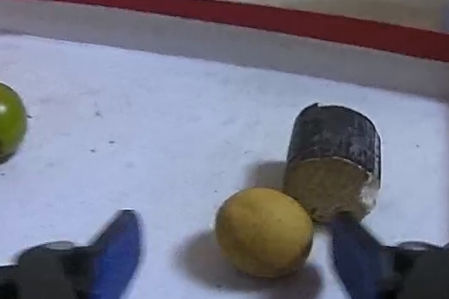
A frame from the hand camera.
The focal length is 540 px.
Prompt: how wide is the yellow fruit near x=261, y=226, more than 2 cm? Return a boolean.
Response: true

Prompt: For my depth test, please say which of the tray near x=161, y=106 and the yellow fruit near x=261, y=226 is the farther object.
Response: the tray

